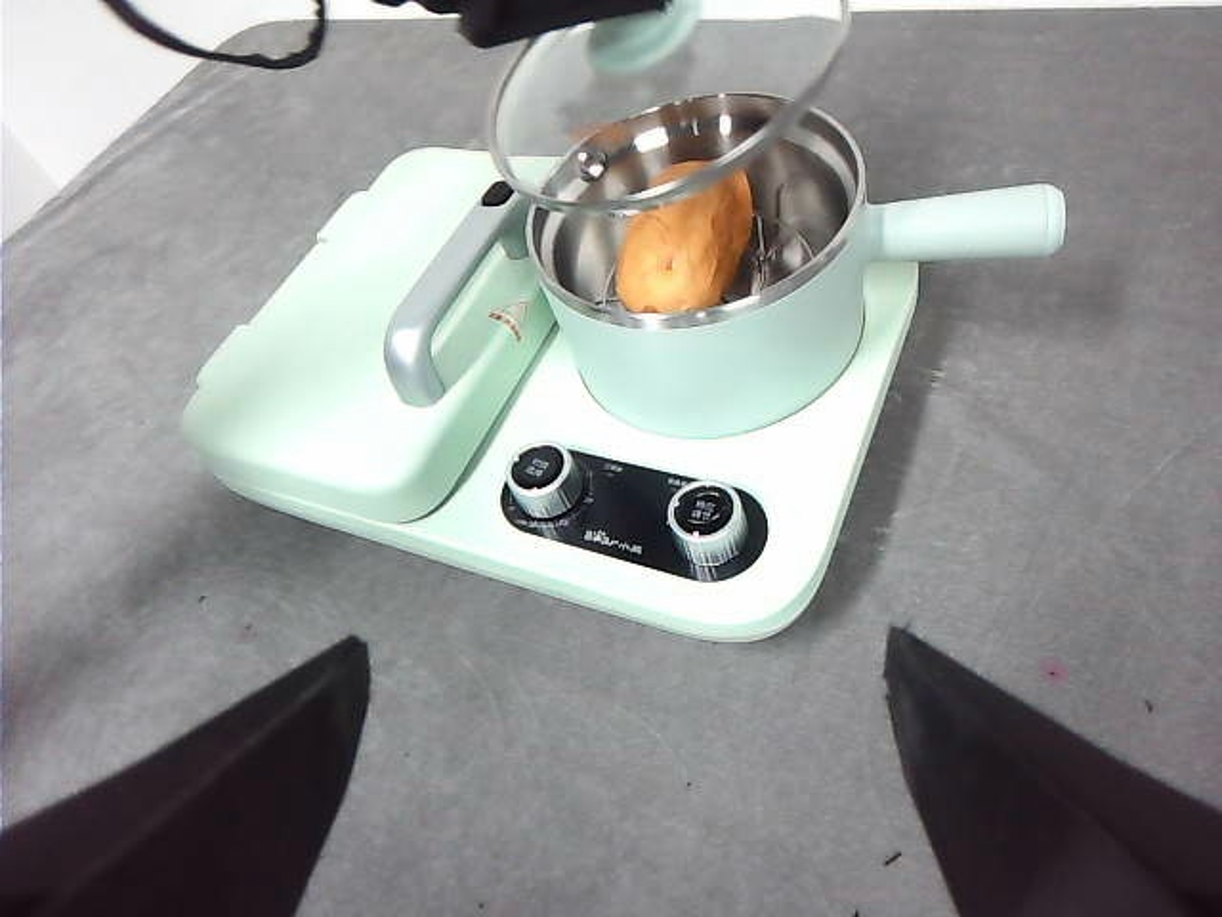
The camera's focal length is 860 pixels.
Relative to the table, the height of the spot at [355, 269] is 8.8 cm.
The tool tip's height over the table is 26.9 cm.
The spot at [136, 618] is 0.0 cm above the table.
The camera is 38.3 cm above the table.
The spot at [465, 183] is 9.0 cm above the table.
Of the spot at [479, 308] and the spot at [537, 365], the spot at [537, 365] is lower.
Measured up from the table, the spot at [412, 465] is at 8.3 cm.
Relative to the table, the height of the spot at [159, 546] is 0.0 cm.
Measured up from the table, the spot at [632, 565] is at 5.5 cm.
